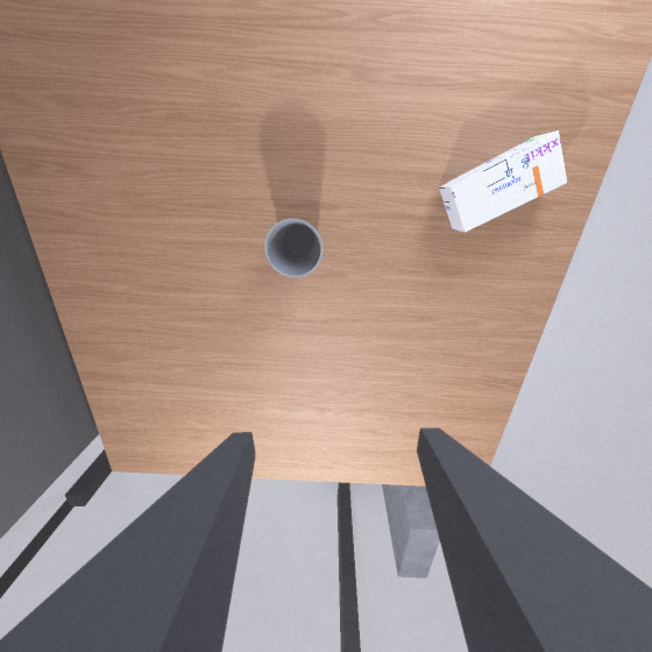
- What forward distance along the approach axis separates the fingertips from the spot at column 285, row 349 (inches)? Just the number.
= 14.5
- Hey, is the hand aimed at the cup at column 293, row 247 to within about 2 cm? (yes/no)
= no
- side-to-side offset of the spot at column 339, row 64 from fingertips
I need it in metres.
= 0.016 right
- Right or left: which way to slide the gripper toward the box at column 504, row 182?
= right
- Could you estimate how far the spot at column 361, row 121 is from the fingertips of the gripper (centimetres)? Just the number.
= 40.7
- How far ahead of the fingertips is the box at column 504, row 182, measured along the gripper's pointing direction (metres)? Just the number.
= 0.324
